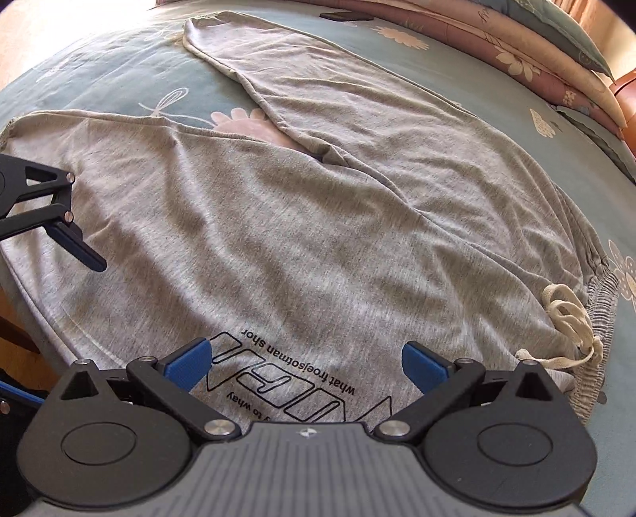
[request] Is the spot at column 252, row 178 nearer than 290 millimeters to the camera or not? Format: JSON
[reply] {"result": true}
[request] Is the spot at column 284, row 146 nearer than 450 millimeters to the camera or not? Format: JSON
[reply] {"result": true}
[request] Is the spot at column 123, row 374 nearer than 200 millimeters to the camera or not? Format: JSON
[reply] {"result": true}
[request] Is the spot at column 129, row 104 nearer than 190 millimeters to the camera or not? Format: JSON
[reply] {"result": false}
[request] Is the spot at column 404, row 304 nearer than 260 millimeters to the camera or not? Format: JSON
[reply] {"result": true}
